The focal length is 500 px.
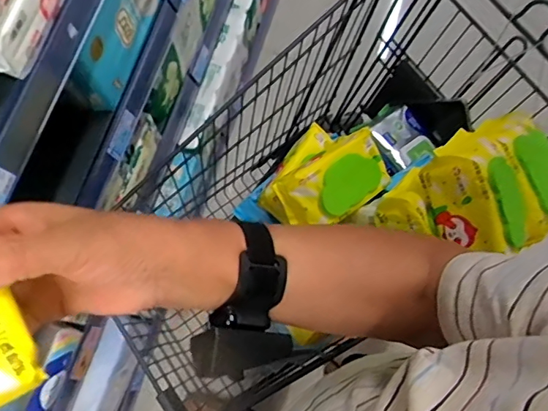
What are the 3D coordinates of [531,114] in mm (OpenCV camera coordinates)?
(361, -128, 701)

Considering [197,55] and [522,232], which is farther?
[197,55]

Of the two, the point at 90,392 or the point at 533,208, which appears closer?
the point at 533,208

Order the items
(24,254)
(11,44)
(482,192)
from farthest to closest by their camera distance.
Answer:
(482,192)
(11,44)
(24,254)

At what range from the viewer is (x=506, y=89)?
2.411 ft

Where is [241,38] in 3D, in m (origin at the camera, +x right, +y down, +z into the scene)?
(-0.086, -0.439, 1.312)

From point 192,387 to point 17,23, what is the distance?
583 mm

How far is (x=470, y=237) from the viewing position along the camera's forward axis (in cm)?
60.0

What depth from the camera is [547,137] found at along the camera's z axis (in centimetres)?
70.2

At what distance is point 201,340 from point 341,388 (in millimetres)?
181

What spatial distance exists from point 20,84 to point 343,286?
43.1cm

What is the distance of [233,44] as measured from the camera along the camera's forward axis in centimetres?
130.2

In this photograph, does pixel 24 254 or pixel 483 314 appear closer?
pixel 24 254

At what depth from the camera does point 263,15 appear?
4.841 ft

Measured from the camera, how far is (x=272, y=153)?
1094mm

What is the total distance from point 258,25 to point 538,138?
0.984 metres

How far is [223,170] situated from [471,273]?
0.702 meters

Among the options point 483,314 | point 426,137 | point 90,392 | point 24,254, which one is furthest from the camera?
point 90,392

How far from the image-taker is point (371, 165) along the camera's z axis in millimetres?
708

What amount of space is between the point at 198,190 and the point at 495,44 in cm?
57.3

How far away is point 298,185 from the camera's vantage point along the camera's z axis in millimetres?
671

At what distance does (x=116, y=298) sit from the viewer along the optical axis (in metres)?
0.317

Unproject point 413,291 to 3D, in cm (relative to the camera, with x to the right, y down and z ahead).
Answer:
(10.2, 6.3, 36.8)
